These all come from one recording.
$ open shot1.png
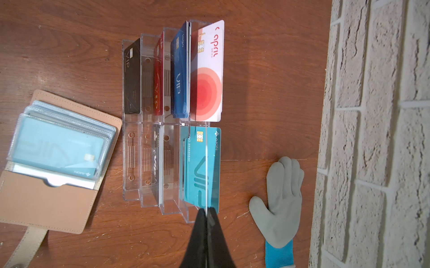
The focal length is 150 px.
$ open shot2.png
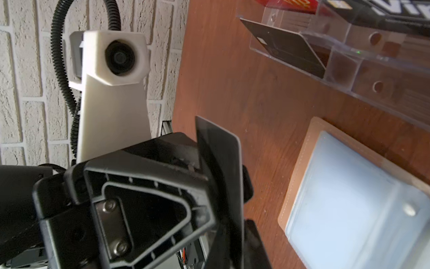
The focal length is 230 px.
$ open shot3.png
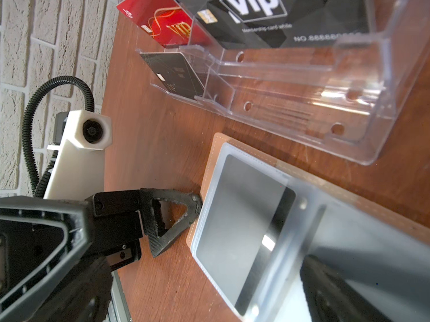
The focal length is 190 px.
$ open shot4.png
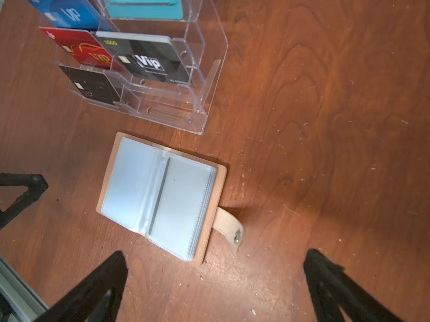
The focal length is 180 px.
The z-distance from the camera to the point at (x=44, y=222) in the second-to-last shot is 9.4 cm.
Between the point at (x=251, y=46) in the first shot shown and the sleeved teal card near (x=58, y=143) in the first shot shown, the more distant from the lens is the point at (x=251, y=46) in the first shot shown.
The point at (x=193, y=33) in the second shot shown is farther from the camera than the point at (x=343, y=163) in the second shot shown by 32.6 cm.
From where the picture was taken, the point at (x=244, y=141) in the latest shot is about 19.3 cm away.
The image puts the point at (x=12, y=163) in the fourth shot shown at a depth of 33.7 cm.
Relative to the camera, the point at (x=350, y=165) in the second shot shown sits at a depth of 14.4 cm.
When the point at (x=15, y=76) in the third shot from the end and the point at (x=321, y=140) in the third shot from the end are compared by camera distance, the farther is the point at (x=15, y=76) in the third shot from the end.
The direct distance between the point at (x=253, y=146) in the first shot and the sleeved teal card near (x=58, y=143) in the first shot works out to 30.3 cm.
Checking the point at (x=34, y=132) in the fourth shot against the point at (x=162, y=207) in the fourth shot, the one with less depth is the point at (x=162, y=207) in the fourth shot.
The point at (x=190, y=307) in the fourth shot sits 20.1 cm from the camera.
